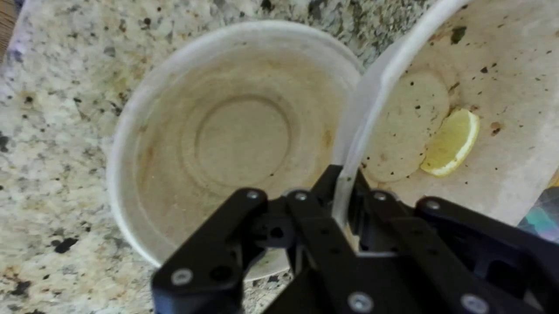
Quick one: the spot at (433,199) or the spot at (25,32), which is farther out from the camera?
[1] the spot at (433,199) [2] the spot at (25,32)
Answer: [2]
Say the depth of the spot at (195,140).
[1] 158 mm [2] 260 mm
Answer: [2]
Are the camera and the spot at (48,128) separated by more than 300 mm?
[1] Yes [2] No
Answer: [2]
the depth at the spot at (419,139)?
[1] 244 mm [2] 163 mm [3] 366 mm [4] 548 mm
Answer: [1]
